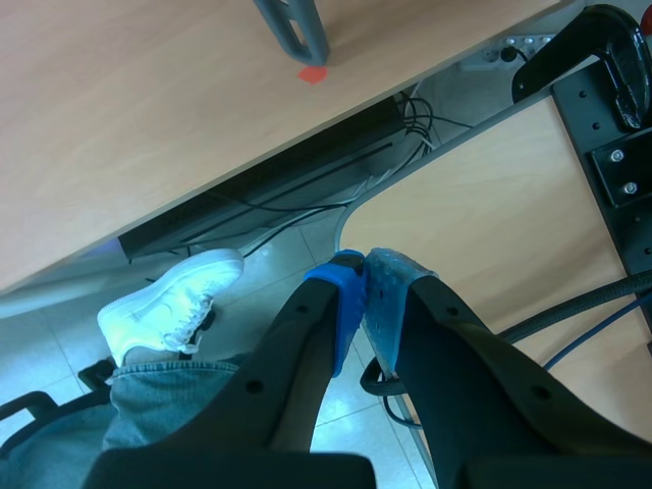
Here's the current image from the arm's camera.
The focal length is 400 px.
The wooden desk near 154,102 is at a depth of 42.7 cm.
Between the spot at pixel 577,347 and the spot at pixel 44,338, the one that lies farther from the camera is the spot at pixel 44,338.
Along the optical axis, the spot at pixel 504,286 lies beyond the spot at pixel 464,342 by 29.8 cm.
